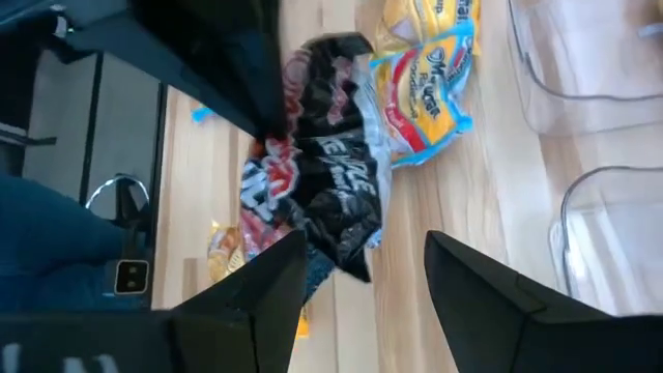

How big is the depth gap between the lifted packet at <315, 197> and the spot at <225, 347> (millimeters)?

That's about 80 mm.

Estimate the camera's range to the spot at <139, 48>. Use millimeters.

About 116 mm.

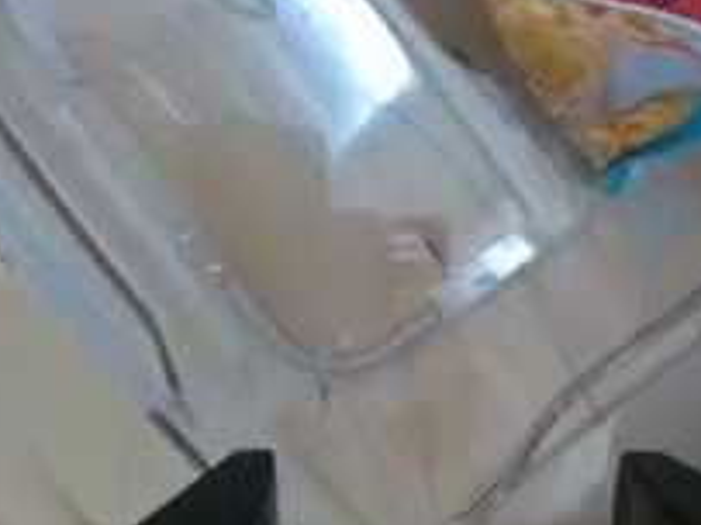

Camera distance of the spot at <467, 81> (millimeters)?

293 mm or so.

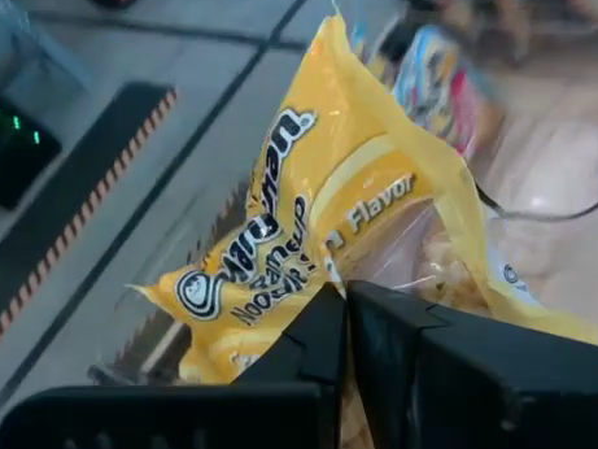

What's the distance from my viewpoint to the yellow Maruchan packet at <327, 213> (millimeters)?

Its depth is about 127 mm.

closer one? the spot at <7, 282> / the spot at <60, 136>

The spot at <7, 282> is closest.

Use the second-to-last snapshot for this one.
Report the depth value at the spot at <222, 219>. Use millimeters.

About 290 mm from the camera.

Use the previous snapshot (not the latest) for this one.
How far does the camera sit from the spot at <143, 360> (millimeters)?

Its depth is about 290 mm.

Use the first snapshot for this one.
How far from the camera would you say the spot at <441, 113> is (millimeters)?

Approximately 310 mm.

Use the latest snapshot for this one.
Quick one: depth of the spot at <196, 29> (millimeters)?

About 2659 mm from the camera.

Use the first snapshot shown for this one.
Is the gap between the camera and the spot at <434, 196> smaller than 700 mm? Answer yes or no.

yes

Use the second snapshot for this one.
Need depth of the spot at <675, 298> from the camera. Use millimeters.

The depth is 301 mm.

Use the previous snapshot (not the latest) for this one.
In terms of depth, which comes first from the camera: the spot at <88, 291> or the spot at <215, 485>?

That would be the spot at <215, 485>.

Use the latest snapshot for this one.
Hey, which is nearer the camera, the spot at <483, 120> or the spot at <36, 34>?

The spot at <483, 120>, I think.

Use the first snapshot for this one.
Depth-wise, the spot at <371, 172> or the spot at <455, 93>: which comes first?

the spot at <371, 172>

